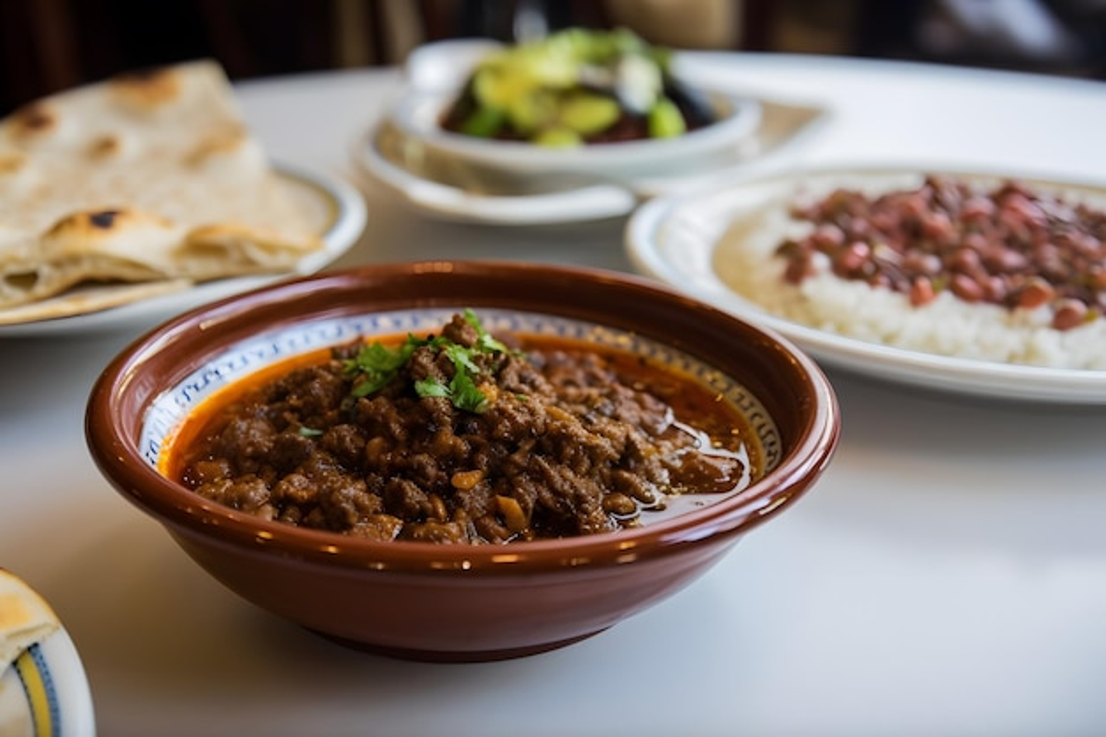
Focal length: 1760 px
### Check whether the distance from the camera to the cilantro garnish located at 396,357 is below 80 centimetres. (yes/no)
Yes.

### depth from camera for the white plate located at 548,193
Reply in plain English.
Relative to the camera, the white plate located at 548,193 sits at a depth of 75.6 centimetres.

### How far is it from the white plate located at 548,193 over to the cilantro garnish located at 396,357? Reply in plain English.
The vector from the white plate located at 548,193 to the cilantro garnish located at 396,357 has a length of 30.6 centimetres.

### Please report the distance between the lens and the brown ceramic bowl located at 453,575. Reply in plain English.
The brown ceramic bowl located at 453,575 lies at roughly 38.3 centimetres from the camera.

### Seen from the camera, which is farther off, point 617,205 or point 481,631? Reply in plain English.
Of point 617,205 and point 481,631, the camera is farther from point 617,205.

